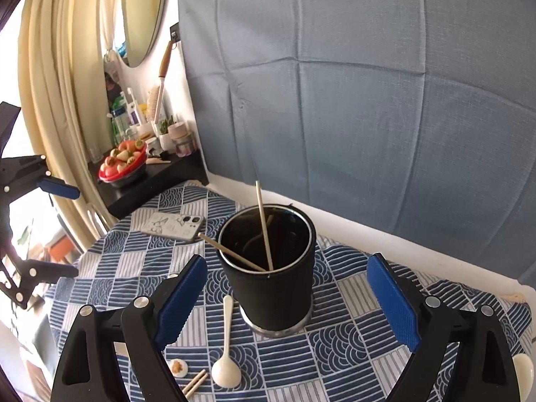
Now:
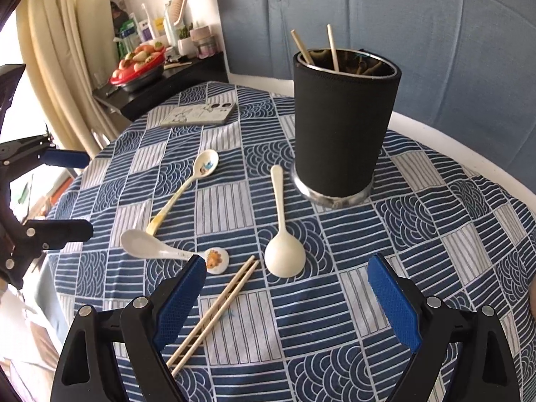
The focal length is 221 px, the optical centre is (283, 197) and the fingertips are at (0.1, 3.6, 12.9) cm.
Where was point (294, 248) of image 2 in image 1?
[234, 368]
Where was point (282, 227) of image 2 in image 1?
[227, 351]
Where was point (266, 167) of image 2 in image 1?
[221, 295]
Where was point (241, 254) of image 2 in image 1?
[196, 366]
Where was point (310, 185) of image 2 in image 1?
[251, 318]
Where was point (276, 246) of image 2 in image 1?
[219, 366]
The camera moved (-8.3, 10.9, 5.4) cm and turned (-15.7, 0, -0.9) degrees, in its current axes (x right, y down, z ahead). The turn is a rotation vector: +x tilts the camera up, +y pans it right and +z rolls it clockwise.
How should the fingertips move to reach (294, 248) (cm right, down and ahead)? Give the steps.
Match in image 1: (234, 368)
Lens distortion: too large to triangulate
Estimated depth ≈ 22.0 cm
Right of the camera = (x - centre x) · depth / focal length = (294 - 283) · 22.0 / 221 = 1.1 cm
Down from the camera = (y - centre y) · depth / focal length = (248 - 197) · 22.0 / 221 = 5.1 cm
Offset = (right, down, depth) - fingertips = (1.1, 5.1, 22.0) - (0.1, 3.6, 12.9) = (1.0, 1.5, 9.1) cm
Would the fingertips close on that exact spot? no
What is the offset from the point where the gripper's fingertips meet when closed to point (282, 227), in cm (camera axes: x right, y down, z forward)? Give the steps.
Match in image 1: (227, 351)
Lens distortion: too large to triangulate
Estimated depth ≈ 24.2 cm
Right of the camera = (x - centre x) · depth / focal length = (282 - 283) · 24.2 / 221 = -0.1 cm
Down from the camera = (y - centre y) · depth / focal length = (227 - 197) · 24.2 / 221 = 3.3 cm
Offset = (right, down, depth) - fingertips = (-0.1, 3.3, 24.2) - (0.1, 3.6, 12.9) = (-0.2, -0.3, 11.3) cm
Would the fingertips close on that exact spot? no
